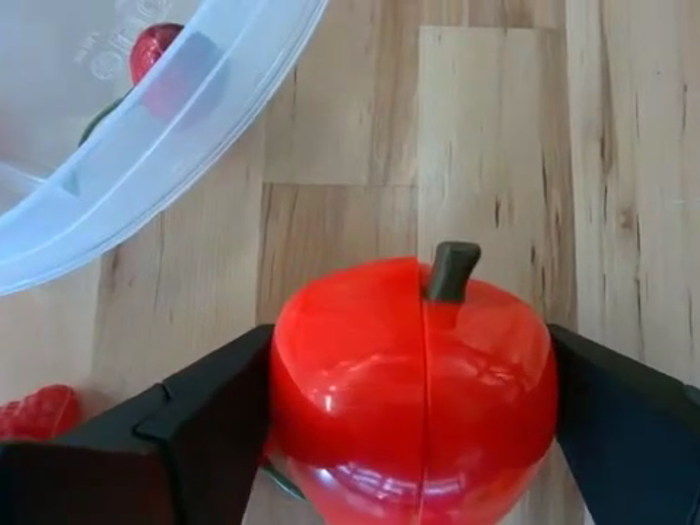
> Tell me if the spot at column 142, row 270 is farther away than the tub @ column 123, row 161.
yes
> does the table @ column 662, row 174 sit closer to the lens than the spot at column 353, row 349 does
no
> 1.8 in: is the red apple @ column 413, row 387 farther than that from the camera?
yes
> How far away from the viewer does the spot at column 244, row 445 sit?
about 0.085 m
